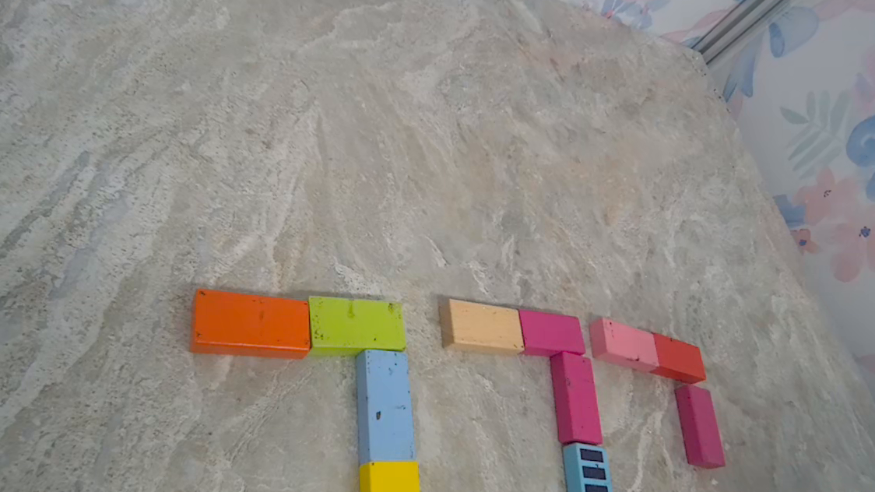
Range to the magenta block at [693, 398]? 0.441 m
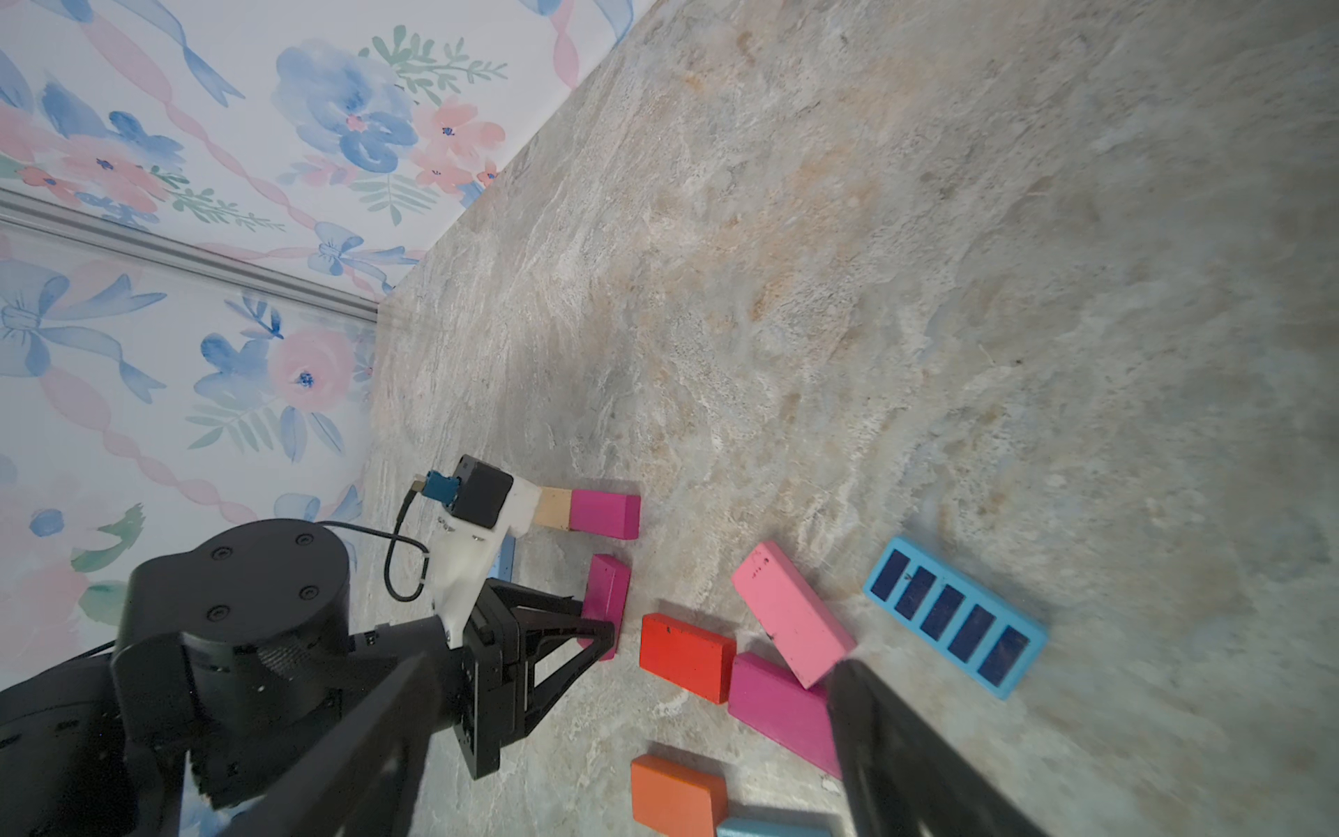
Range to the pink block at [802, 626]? 0.230 m
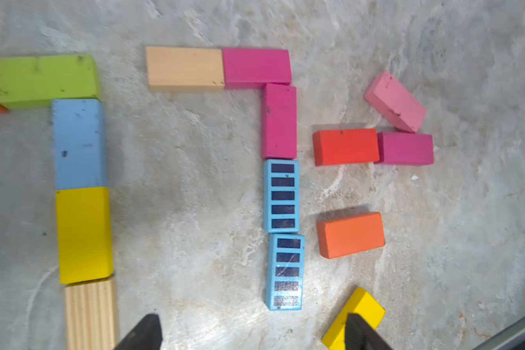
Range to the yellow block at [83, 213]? 0.184 m
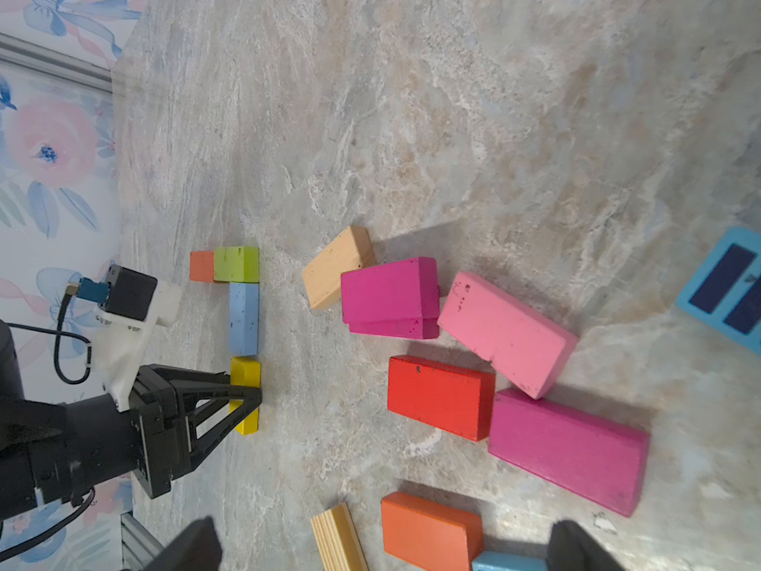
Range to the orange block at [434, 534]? 0.217 m
